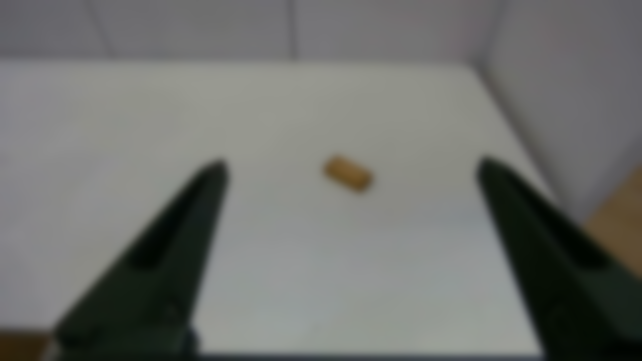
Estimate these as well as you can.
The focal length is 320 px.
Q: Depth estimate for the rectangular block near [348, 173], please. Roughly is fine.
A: 0.42 m
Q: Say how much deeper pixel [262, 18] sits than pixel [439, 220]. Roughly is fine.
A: 0.26 m
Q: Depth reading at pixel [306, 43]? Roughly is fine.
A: 0.69 m
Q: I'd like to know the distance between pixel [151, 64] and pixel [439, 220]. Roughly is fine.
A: 0.68 m
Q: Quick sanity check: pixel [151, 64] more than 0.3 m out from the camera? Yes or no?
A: yes
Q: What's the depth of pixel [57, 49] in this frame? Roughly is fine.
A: 0.71 m
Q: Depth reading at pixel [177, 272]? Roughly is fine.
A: 0.08 m
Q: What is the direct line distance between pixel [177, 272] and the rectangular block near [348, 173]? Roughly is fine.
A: 0.35 m
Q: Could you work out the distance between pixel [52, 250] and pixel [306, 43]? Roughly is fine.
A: 0.56 m
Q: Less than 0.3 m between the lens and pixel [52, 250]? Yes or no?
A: no
